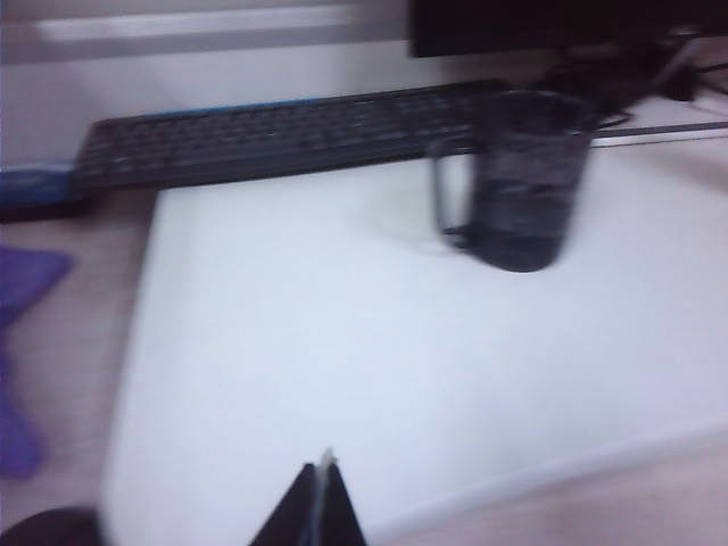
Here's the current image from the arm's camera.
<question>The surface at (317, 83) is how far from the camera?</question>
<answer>557 millimetres</answer>
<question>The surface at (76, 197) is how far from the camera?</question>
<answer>506 millimetres</answer>
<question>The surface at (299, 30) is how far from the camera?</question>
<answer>521 millimetres</answer>
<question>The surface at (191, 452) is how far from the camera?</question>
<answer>246 millimetres</answer>
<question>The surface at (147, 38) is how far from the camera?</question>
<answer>499 millimetres</answer>
